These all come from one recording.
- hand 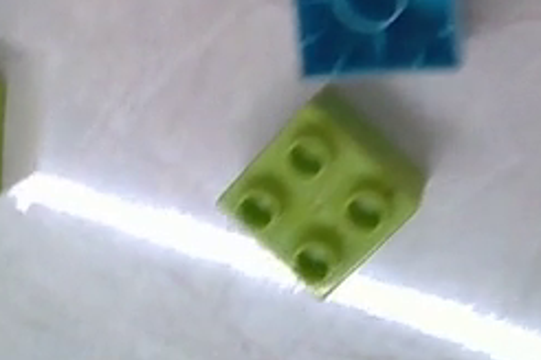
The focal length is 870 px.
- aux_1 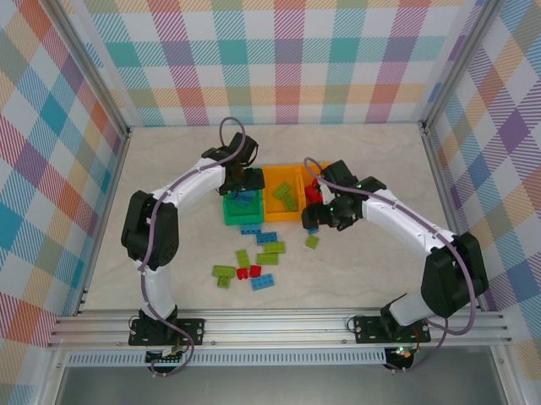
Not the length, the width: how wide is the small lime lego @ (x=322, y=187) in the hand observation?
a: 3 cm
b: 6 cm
a
